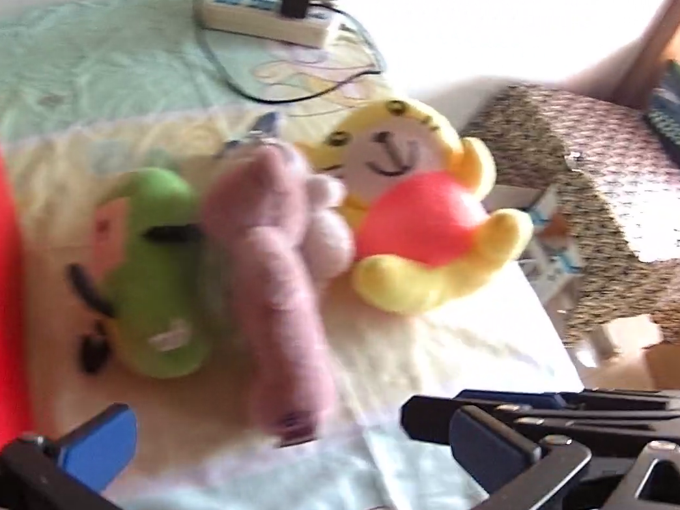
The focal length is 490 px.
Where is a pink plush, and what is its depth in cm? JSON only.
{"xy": [256, 207], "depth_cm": 25.3}
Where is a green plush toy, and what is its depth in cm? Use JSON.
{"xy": [147, 234], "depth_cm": 26.3}
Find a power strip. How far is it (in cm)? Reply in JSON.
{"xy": [234, 7], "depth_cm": 50.7}
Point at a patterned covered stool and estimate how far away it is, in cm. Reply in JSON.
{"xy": [654, 245], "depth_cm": 70.6}
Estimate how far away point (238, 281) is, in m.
0.24
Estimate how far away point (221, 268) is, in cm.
26.9
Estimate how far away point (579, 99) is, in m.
0.93
